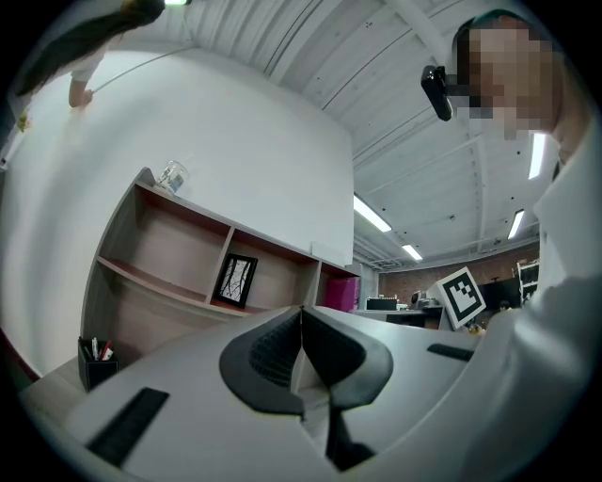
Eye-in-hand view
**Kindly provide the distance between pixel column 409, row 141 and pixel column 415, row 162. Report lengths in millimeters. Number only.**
332

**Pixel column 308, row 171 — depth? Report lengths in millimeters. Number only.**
784

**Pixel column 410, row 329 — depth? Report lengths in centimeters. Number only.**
5.9

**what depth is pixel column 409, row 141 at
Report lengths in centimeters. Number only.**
124.8

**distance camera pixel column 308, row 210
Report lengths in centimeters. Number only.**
70.5

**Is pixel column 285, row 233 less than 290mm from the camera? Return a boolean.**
False

